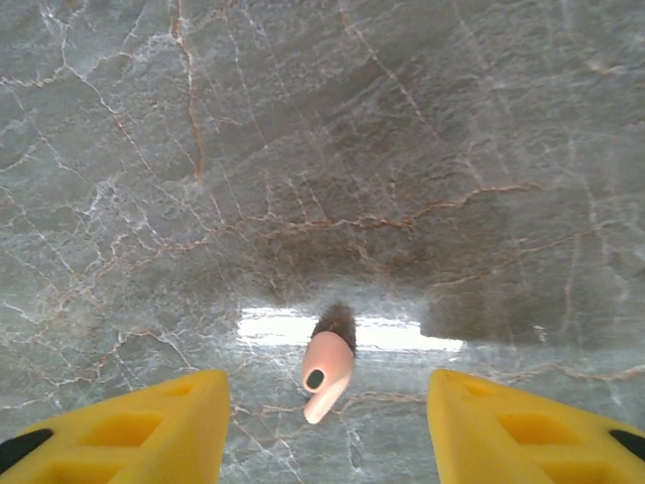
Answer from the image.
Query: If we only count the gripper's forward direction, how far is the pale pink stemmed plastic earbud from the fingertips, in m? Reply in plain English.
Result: The pale pink stemmed plastic earbud lies ahead of the gripper tips, along the gripper axis, by 0.012 m.
